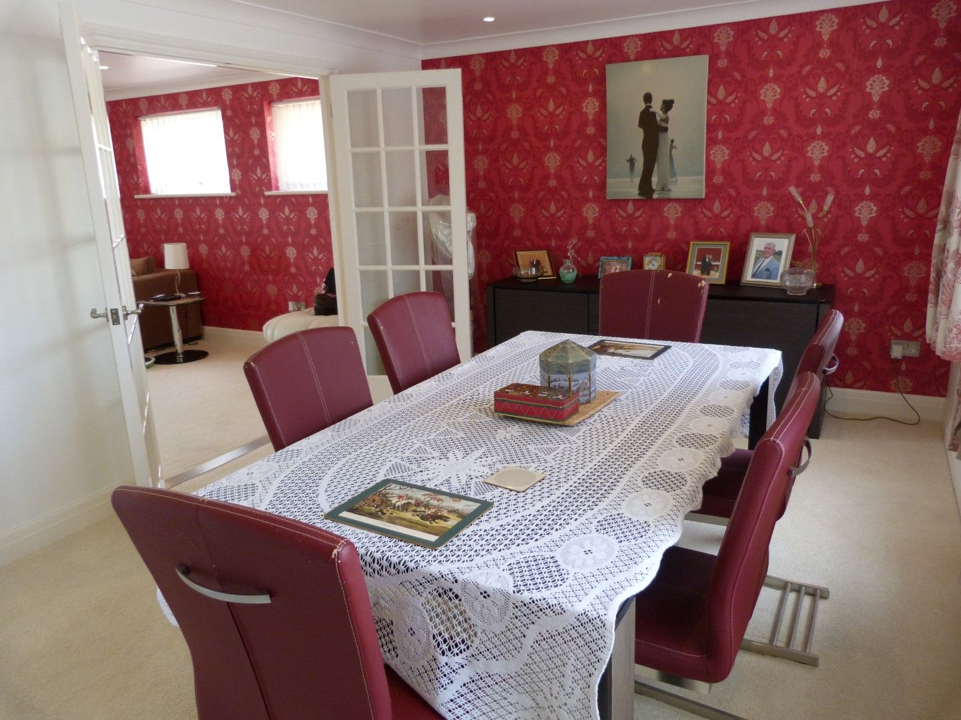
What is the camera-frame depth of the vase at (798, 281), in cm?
375.6
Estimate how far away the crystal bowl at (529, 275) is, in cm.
443.0
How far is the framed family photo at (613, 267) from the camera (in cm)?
441.0
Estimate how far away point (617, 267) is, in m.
4.390
